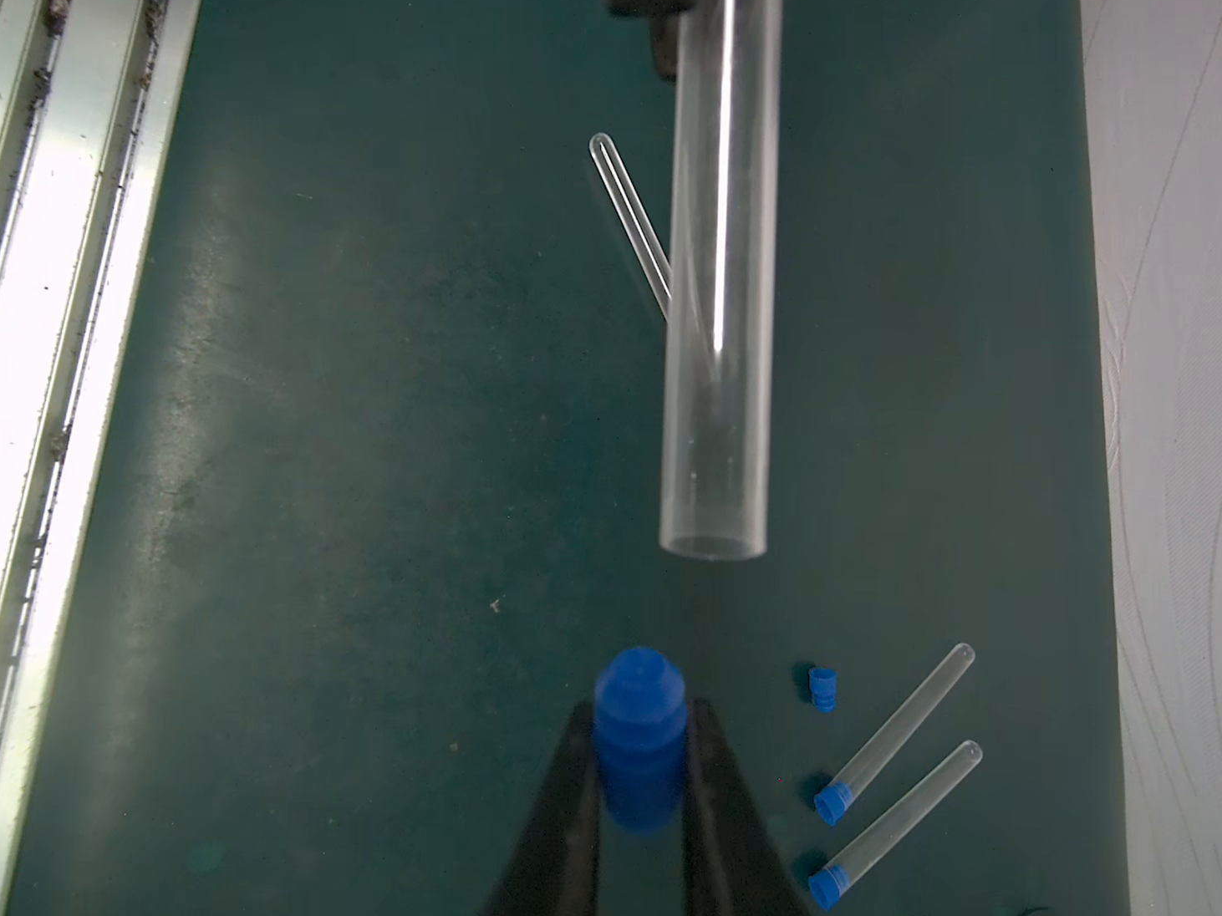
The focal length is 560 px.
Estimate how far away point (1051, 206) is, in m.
0.550
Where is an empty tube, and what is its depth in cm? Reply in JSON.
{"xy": [628, 215], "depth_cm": 34.0}
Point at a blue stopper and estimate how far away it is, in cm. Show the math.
Position in the image: (641, 734)
Edges: (593, 738), (686, 741)
Span in the image = √((686 − 593)² + (741 − 738)²) = 93 px
True span ≈ 1.4 cm
Distance = focal length × true span ÷ span in the image = 560 × 1.4 ÷ 93 = 8.4 cm
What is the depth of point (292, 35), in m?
0.271
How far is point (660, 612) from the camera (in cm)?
31.9
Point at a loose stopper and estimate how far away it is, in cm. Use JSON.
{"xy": [819, 688], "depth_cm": 35.5}
